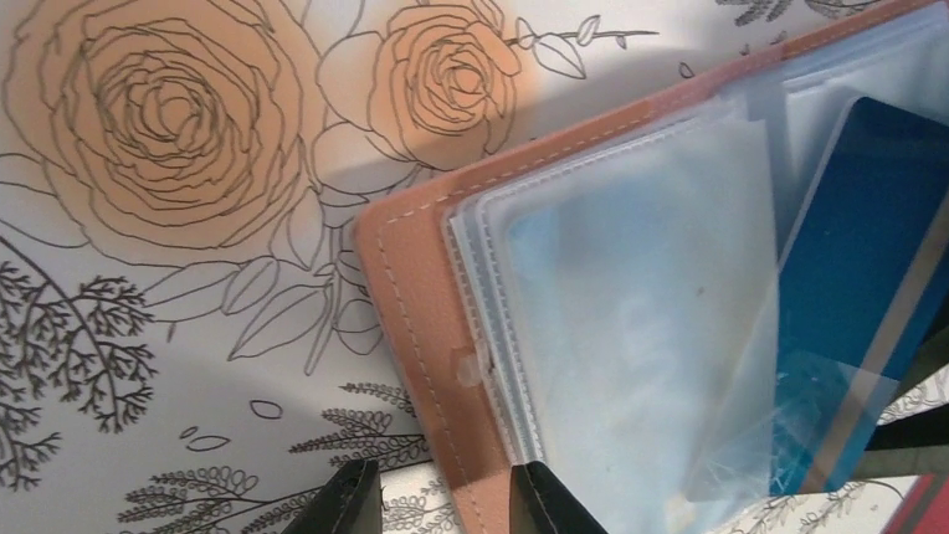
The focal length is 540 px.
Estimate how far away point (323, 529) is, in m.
0.067
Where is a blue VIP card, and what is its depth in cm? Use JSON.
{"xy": [872, 253], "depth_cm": 12.0}
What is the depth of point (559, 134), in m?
0.097
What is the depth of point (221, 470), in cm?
8.7
